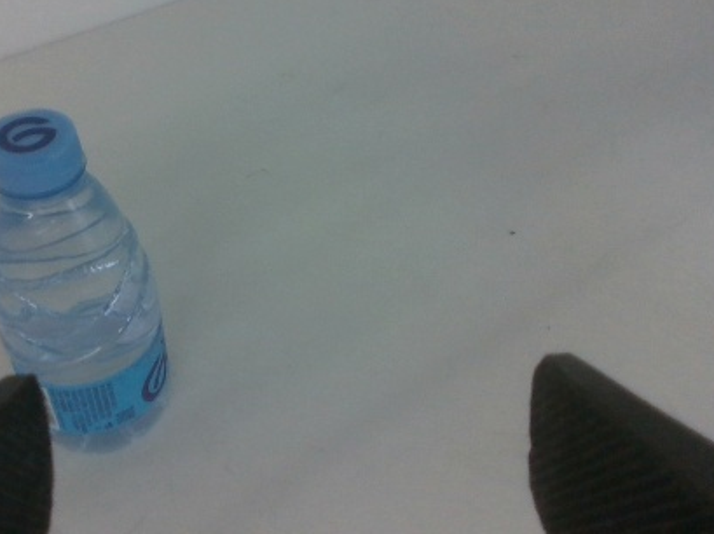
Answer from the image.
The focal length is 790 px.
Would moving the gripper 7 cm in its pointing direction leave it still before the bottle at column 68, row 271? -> Yes
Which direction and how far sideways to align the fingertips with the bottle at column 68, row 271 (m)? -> Left: 0.075 m
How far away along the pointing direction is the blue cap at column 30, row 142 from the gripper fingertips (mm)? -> 158 mm
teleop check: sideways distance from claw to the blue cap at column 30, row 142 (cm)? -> Left: 8.5 cm
